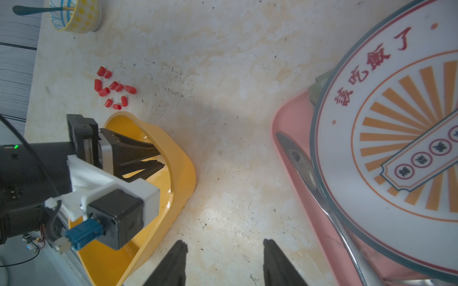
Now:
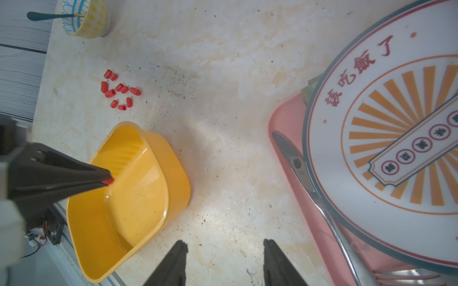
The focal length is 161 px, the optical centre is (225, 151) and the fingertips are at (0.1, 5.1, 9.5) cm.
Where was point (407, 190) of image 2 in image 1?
[423, 195]
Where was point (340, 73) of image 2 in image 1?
[352, 69]
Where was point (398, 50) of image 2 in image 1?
[416, 43]
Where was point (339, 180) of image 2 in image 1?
[349, 184]
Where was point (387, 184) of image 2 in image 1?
[401, 189]
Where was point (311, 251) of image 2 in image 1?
[317, 257]
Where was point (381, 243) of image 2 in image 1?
[390, 250]
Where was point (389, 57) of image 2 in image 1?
[406, 51]
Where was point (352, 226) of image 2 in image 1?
[361, 232]
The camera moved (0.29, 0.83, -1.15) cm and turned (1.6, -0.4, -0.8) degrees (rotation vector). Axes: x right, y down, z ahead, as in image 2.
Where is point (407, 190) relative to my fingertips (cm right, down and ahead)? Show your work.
In image 1: (423, 195)
Lens distortion: small
With the camera's turn undone = (423, 195) rotated by (-1.6, 0.4, 0.8) degrees = (427, 203)
Disparity in x = 427 - 407 = 20 px
Pixels from centre = 427 - 225 = 202 px
Depth = (focal length * move right - pixels from centre * move ahead) / disparity = (161 * 0.29 - 202 * (-1.15)) / 20 = (46.69 - (-232.3)) / 20 = 278.99 / 20 = 13.9 cm
Right of the camera ≈ 15.8 cm
Down from the camera ≈ 3.1 cm
Offset = (right, down, depth) - fingertips = (15.8, 3.1, 13.9) - (0.1, 5.1, 9.5) = (15.7, -2.0, 4.4) cm
Would the fingertips close on that exact spot? no
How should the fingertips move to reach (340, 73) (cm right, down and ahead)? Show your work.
In image 1: (352, 69)
Lens distortion: small
With the camera's turn undone = (352, 69) rotated by (-1.6, 0.4, 0.8) degrees = (353, 76)
Disparity in x = 353 - 340 = 13 px
Pixels from centre = 353 - 225 = 128 px
Depth = (focal length * move right - pixels from centre * move ahead) / disparity = (161 * 0.29 - 128 * (-1.15)) / 13 = (46.69 - (-147.2)) / 13 = 193.89 / 13 = 14.9 cm
Right of the camera ≈ 10.7 cm
Down from the camera ≈ -6.8 cm
Offset = (right, down, depth) - fingertips = (10.7, -6.8, 14.9) - (0.1, 5.1, 9.5) = (10.6, -11.9, 5.4) cm
Would the fingertips close on that exact spot? no
